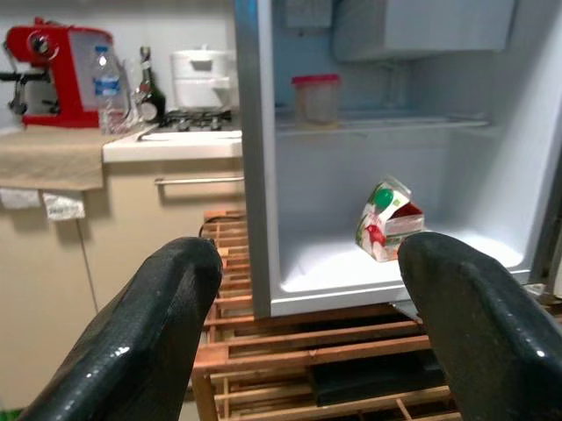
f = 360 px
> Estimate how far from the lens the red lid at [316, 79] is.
From the lens, the red lid at [316, 79] is about 47.3 centimetres away.
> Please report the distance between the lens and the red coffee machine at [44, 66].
In camera coordinates, the red coffee machine at [44, 66] has a depth of 93.8 centimetres.
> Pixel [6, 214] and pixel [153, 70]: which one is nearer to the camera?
Between pixel [6, 214] and pixel [153, 70], the lens is nearest to pixel [6, 214].
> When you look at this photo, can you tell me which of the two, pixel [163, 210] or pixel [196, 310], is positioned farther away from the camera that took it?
Of pixel [163, 210] and pixel [196, 310], the one farther from the camera is pixel [163, 210].
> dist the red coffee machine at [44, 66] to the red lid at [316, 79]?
The actual distance between the red coffee machine at [44, 66] and the red lid at [316, 79] is close to 84.8 centimetres.
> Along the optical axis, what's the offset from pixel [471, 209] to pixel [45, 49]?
The distance from the camera to pixel [45, 49] exceeds that to pixel [471, 209] by 29.8 centimetres.
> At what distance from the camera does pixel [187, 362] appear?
Pixel [187, 362] sits 7.9 centimetres from the camera.
